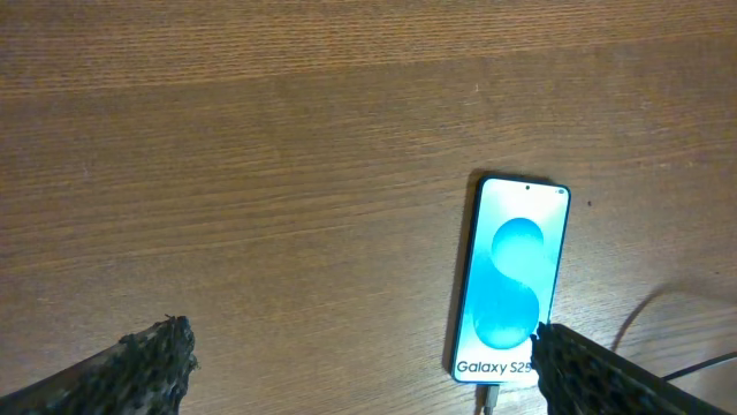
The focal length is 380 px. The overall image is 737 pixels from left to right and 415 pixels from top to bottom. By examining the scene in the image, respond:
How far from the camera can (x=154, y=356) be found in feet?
0.264

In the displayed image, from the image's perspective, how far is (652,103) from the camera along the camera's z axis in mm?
304

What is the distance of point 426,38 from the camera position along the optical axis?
0.260m

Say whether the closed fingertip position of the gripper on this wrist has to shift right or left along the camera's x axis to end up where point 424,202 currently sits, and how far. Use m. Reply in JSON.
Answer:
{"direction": "right", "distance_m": 0.041}

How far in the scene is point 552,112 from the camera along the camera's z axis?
286 millimetres

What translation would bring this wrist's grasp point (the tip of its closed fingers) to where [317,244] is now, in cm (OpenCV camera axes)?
(-3.5, -0.8, 16.4)

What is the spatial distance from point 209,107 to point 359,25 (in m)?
0.113

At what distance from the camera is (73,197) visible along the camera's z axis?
0.739 feet

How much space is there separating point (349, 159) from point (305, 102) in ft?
0.157

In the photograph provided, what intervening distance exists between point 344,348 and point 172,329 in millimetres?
200

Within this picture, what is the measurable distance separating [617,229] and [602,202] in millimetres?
29

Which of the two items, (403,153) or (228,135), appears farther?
(403,153)

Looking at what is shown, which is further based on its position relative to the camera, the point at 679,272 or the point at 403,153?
the point at 679,272

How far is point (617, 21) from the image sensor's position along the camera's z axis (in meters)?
0.290

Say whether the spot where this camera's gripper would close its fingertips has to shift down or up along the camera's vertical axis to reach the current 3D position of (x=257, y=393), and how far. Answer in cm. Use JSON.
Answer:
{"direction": "down", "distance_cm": 9.6}

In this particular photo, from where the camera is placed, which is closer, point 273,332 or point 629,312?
point 273,332

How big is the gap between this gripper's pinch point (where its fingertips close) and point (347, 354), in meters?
0.191

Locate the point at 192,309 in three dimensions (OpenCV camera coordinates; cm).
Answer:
(-11.7, 6.7, 24.7)

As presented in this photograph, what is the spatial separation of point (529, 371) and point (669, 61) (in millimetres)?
277

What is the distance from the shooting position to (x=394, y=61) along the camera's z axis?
257mm

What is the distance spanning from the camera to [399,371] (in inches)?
11.09

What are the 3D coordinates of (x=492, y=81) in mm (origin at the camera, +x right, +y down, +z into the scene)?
(90, -93, 273)

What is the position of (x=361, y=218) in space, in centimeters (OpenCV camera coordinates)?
(-0.6, 0.7, 26.4)

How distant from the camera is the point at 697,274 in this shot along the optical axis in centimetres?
33.3

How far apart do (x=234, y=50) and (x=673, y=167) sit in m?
0.359
